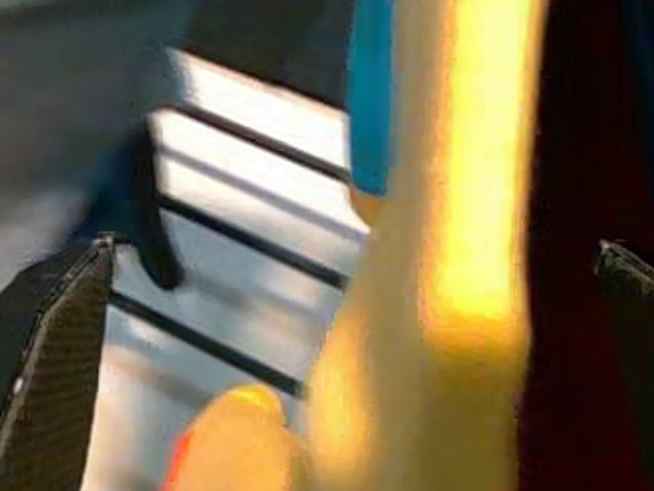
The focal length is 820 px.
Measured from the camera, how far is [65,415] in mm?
87

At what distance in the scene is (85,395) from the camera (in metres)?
0.096

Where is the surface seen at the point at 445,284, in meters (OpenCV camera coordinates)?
(0.012, 0.004, 0.087)

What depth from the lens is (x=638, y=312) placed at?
0.321ft

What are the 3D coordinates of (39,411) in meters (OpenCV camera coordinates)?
(-0.028, 0.016, 0.081)

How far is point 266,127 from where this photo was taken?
2.802ft

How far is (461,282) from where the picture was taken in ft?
0.282

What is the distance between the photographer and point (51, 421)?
83mm

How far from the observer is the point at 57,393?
8.5cm

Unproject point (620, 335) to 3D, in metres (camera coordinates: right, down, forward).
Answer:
(0.035, 0.011, 0.102)

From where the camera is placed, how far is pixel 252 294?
81.3cm

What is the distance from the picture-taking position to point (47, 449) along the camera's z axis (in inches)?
3.23
